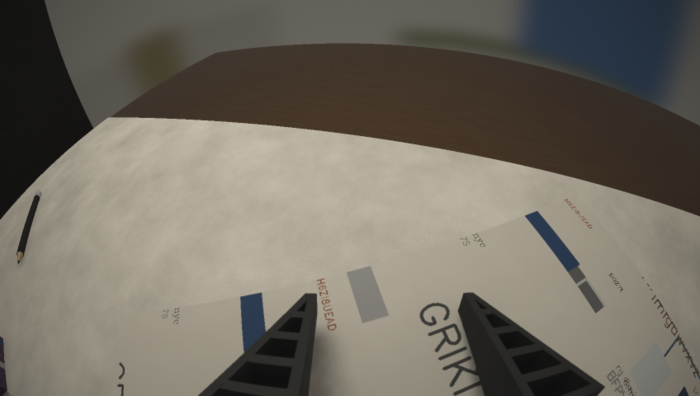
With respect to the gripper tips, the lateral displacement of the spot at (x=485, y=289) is 0.048 metres right.
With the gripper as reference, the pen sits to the left.
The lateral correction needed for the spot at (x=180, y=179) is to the left.
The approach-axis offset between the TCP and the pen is 0.064 metres.
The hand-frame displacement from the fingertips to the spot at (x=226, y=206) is 0.101 metres left, 0.011 metres up and 0.078 metres forward.
